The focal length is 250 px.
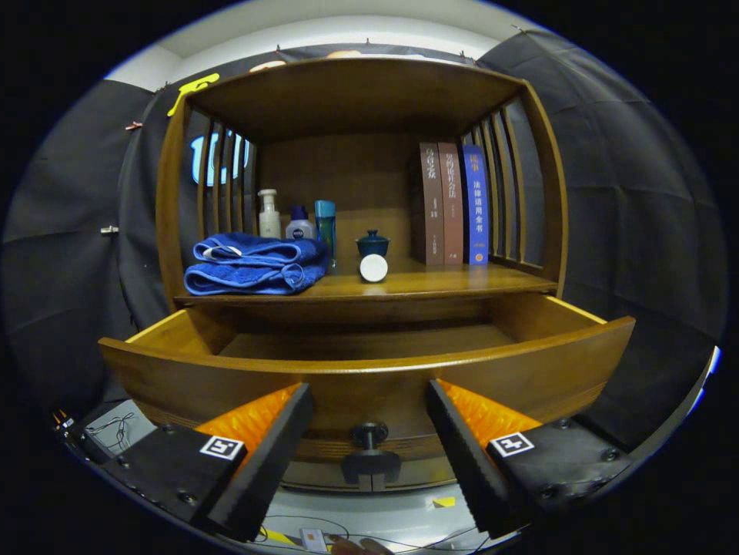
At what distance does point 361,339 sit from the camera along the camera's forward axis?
0.391 m

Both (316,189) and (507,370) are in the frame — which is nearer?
(507,370)

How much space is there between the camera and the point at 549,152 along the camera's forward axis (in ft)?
0.826

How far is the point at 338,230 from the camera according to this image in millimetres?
602

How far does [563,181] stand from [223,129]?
2.007ft

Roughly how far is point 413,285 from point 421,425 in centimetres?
20.0

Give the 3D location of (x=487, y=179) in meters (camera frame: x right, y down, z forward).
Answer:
(0.245, -0.237, 0.447)

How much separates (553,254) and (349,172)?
49.8 cm

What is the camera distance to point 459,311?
1.471 feet

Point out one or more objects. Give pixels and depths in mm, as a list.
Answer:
- counter (454, 284): 310 mm
- pulled-out drawer (362, 370): 133 mm

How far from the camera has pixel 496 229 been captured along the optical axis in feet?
1.489

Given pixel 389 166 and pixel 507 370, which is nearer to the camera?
pixel 507 370

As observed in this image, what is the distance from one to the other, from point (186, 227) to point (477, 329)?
42.91 inches

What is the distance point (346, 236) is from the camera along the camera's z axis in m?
0.606

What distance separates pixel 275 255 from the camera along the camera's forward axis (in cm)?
30.7

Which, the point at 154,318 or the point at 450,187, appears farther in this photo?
the point at 154,318

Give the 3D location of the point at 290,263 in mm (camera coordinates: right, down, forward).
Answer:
(-97, -21, 301)

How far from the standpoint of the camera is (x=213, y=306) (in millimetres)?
339
